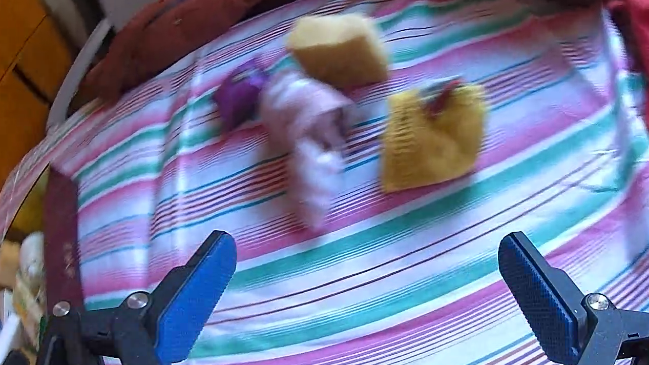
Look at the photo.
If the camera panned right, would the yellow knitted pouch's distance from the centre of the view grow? no
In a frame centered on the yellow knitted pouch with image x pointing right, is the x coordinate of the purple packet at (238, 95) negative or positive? negative
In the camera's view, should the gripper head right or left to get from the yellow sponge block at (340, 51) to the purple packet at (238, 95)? left
